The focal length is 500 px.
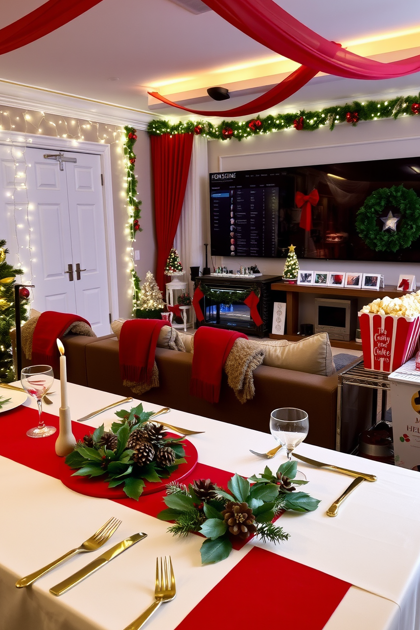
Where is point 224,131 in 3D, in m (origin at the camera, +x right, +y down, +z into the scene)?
(0.19, -2.36, 6.43)

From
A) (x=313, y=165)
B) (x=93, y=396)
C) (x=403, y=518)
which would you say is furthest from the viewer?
(x=313, y=165)

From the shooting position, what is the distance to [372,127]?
5.53 meters

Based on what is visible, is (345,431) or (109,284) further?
(109,284)

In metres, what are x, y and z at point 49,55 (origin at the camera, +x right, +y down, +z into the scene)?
(-1.33, -2.16, 4.17)

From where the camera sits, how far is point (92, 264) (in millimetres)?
6146

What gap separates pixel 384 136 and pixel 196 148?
242cm

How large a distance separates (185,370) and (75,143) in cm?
387

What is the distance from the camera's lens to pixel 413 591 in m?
0.94

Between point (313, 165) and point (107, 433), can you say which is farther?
point (313, 165)

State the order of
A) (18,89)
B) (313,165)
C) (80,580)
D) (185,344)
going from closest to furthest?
(80,580) < (185,344) < (18,89) < (313,165)

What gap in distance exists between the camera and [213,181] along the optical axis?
6.66m

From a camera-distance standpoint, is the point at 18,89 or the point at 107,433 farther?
the point at 18,89

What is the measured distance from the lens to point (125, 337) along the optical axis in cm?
308

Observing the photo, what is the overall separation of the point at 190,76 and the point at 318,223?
7.28 ft

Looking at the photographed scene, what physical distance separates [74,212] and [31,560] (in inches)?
207

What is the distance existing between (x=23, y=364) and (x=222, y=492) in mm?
2638

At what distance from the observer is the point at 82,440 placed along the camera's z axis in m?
1.49

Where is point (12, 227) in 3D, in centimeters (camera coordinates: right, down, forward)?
(-202, -90, 518)

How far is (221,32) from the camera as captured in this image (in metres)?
3.76

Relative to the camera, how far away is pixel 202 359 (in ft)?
8.99

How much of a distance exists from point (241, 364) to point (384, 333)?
73cm

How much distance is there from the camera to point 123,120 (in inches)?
245
